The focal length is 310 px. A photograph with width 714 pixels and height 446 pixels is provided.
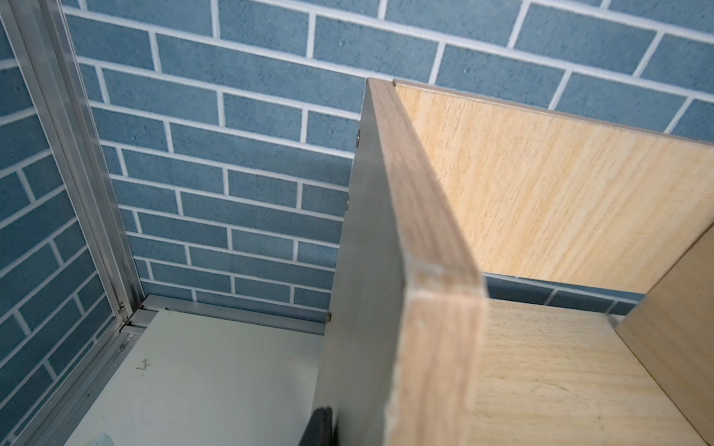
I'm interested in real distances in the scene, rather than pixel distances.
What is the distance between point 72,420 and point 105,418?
0.156ft

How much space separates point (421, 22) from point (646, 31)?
0.658ft

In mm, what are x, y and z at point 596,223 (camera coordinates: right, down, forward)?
(143, 0, 185)

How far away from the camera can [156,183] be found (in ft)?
1.336

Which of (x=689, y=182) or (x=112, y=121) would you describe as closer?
(x=689, y=182)

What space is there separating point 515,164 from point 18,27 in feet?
1.444

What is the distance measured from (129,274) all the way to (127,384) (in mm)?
154

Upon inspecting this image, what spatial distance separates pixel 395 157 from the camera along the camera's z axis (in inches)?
3.05

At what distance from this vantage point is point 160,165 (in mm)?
394

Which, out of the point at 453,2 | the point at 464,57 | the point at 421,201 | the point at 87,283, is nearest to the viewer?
the point at 421,201

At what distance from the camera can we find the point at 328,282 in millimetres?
474

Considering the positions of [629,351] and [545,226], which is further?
[629,351]

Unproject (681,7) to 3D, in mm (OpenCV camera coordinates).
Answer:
(279, -174, 268)

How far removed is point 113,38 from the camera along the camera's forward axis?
12.71 inches

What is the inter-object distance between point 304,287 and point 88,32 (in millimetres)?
370

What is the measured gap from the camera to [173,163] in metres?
0.390

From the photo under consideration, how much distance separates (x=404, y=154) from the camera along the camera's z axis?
0.264ft

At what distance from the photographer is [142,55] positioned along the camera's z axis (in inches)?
12.94

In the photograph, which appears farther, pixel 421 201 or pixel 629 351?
pixel 629 351

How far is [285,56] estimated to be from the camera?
1.041 ft

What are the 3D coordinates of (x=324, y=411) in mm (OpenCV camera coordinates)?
(-9, 50, 88)

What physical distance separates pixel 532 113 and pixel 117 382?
1.648 feet

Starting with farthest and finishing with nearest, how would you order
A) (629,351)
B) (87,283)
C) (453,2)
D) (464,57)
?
(87,283) → (464,57) → (453,2) → (629,351)
